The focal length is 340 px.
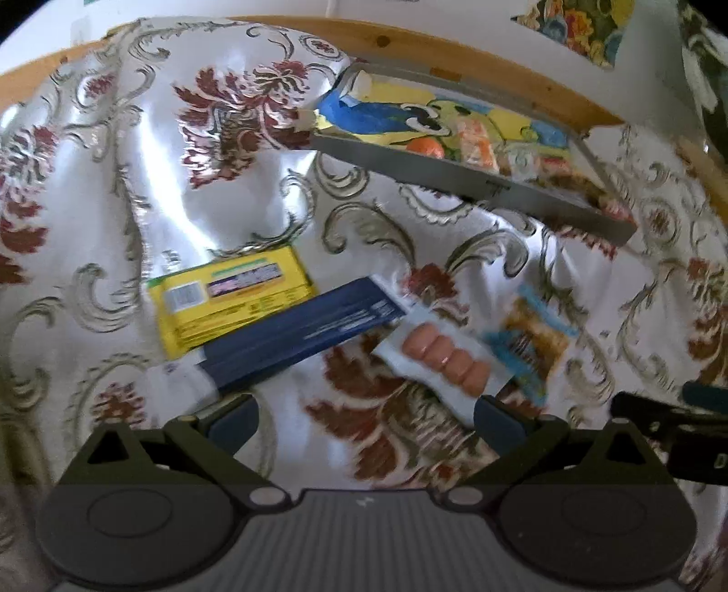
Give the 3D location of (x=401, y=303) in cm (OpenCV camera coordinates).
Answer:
(2.3, -0.8, 22.6)

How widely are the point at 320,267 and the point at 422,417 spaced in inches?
4.99

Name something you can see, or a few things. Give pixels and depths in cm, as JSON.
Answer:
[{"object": "cloth", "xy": [255, 182], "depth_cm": 23.0}]

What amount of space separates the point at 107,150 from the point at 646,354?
0.53m

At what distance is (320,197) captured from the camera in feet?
0.77

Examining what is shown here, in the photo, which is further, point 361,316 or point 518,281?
point 518,281

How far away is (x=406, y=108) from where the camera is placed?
1.234 feet

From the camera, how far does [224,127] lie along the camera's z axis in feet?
0.81

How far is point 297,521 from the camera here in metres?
0.05

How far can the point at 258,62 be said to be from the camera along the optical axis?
272 mm

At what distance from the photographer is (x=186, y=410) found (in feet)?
0.52

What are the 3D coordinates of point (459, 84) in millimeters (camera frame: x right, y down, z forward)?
(133, -335, 390)

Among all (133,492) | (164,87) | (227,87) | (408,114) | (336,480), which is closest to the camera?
(133,492)

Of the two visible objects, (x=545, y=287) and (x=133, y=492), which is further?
(x=545, y=287)

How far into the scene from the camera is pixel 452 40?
0.41 metres

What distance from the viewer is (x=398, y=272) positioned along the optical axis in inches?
9.78

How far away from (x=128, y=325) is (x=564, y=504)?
0.24 meters

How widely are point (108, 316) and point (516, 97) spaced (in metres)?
0.61
